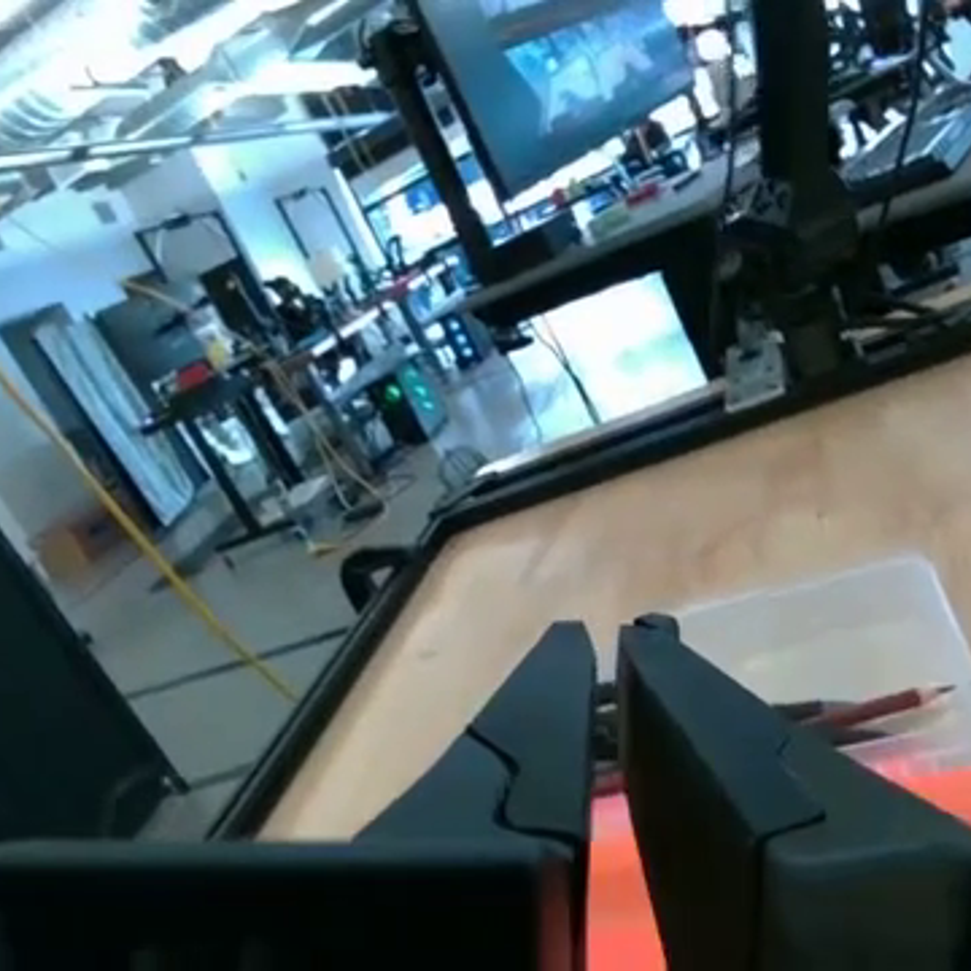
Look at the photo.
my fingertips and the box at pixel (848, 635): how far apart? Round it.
About 13 inches

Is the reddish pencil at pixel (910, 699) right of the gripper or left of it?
Right

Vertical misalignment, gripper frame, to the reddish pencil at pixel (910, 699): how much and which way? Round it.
Down: 6 inches

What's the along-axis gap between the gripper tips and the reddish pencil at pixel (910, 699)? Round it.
About 8 inches

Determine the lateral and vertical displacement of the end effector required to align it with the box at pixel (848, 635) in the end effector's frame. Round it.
Right: 6 inches, down: 6 inches

